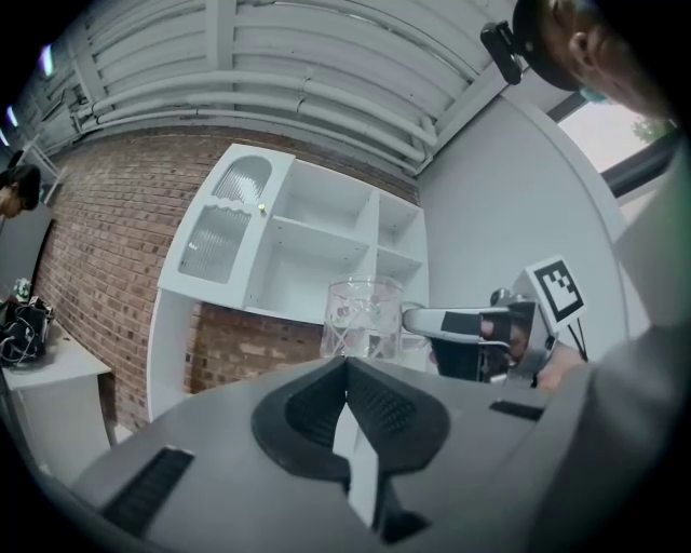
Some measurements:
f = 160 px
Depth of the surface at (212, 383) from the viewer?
549 mm
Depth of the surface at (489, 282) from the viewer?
711 mm
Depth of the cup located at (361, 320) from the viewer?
137 mm
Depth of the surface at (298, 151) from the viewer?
1022 mm
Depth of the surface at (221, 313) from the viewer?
646 mm
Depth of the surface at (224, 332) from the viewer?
632 mm
